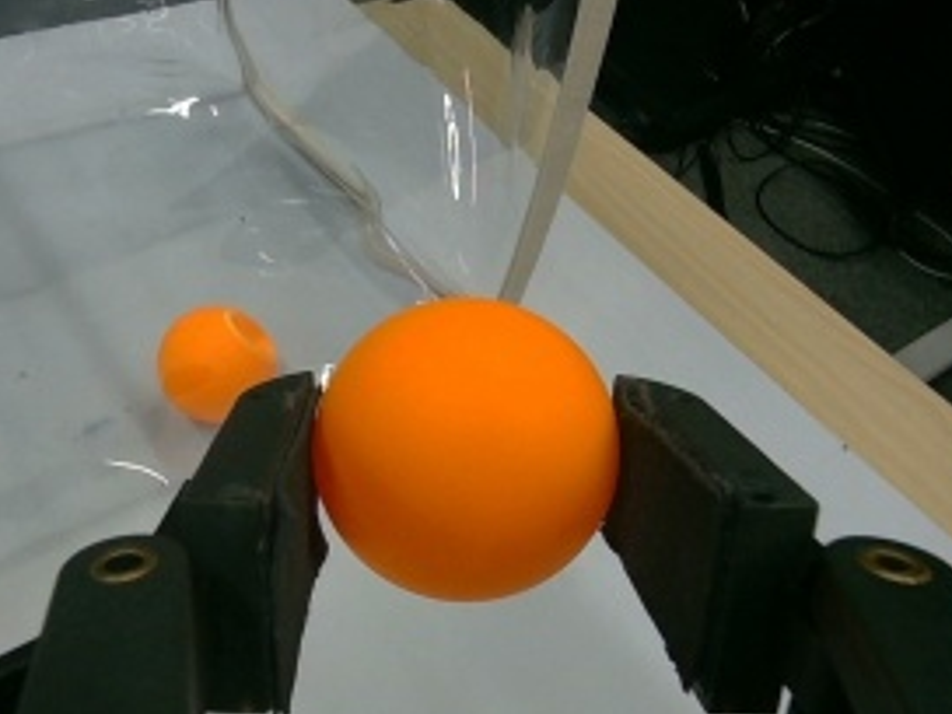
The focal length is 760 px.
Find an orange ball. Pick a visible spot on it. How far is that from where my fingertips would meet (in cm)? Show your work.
Where the fingertips would meet: at (461, 434), depth ~ 11.2 cm
Orange ball: at (218, 351), depth ~ 24.6 cm
Forward = object depth - fingertip depth = 24.6 - 11.2 = 13.4 cm
Right of the fingertips ~ -6.8 cm
Down from the fingertips ~ -1.9 cm
Total distance = sqrt(forward**2 + right**2 + down**2) = sqrt(13.4**2 + (-6.8)**2 + (-1.9)**2) = 15.1 cm
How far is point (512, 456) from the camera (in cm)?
7.7
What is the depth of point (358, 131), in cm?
38.5
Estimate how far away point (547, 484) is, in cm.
7.8
